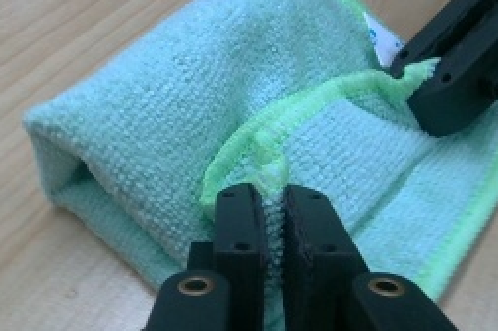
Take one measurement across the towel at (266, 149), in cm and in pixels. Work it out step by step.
Real size ≈ 9.9 cm
Opposite edges: (131, 47), (446, 284)
Apparent size = √((446 − 131)² + (284 − 47)²) = 394 px
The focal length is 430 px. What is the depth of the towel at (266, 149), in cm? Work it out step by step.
Depth = focal length × real size / apparent size = 430 × 9.9 / 394 = 10.8 cm
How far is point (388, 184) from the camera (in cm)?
12.1
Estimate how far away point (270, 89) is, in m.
0.12
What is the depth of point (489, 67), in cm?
12.7
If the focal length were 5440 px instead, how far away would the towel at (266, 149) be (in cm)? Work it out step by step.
Depth = focal length × real size / apparent size = 5440 × 9.9 / 394 = 136.7 cm
